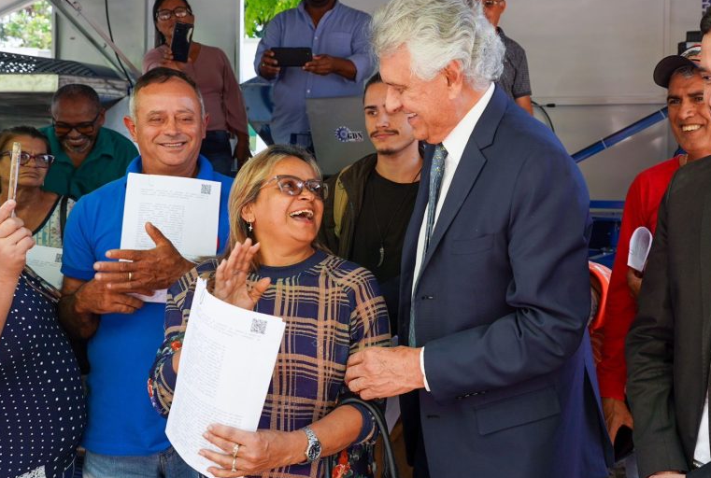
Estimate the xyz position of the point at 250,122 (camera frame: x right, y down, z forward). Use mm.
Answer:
(-971, -1079, 7401)

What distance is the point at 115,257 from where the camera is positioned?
2.44 metres

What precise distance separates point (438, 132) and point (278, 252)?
60cm

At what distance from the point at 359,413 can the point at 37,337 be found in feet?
3.20

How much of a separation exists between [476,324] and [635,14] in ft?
22.8

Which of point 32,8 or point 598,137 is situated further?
point 32,8

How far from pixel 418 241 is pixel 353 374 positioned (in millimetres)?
421

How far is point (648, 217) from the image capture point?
120 inches

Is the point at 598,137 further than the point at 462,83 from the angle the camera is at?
Yes

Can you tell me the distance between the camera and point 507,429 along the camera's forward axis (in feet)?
6.89

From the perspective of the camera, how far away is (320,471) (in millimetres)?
2180

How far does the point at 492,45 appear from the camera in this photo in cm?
214

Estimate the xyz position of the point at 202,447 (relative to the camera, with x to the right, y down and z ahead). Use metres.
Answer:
(-0.39, 0.53, 2.03)

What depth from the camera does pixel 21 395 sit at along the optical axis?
2.28 metres

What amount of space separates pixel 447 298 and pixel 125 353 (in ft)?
3.77

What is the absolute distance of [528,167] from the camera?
2.03 m

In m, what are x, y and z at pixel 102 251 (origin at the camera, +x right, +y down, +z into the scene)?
(-0.85, 0.04, 2.68)

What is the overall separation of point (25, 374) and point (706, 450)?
184 cm

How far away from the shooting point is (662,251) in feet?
6.97

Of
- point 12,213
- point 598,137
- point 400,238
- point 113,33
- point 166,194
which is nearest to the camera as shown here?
point 12,213

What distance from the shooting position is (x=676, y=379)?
2029mm

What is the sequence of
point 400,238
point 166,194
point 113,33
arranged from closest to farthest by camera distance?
1. point 166,194
2. point 400,238
3. point 113,33

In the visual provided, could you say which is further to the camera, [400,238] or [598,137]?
[598,137]
